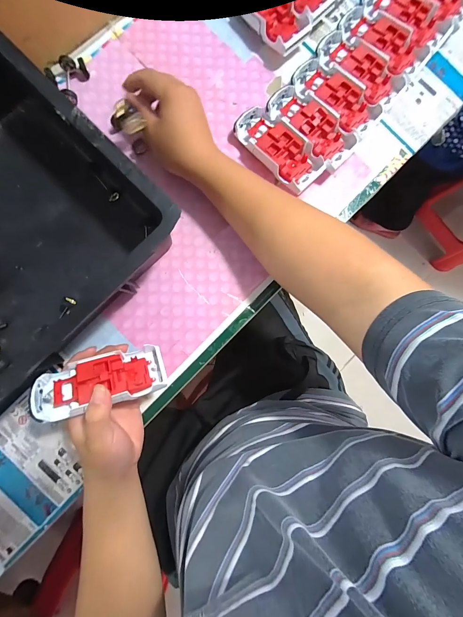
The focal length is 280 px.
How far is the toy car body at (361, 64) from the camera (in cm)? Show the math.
Opposite edges: (330, 34), (391, 94)
Actual span ≈ 12.0 cm
Span in pixels = √((391 − 330)² + (94 − 34)²) = 86 px
Distance = focal length × actual span ÷ span in pixels = 280 × 12.0 ÷ 86 = 39.1 cm
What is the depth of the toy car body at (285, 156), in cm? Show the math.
Opposite edges: (243, 112), (313, 182)
Actual span ≈ 13.2 cm
Span in pixels = √((313 − 243)² + (182 − 112)²) = 99 px
Distance = focal length × actual span ÷ span in pixels = 280 × 13.2 ÷ 99 = 37.3 cm
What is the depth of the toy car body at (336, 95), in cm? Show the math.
Opposite edges: (305, 63), (369, 122)
Actual span ≈ 12.0 cm
Span in pixels = √((369 − 305)² + (122 − 63)²) = 87 px
Distance = focal length × actual span ÷ span in pixels = 280 × 12.0 ÷ 87 = 38.6 cm
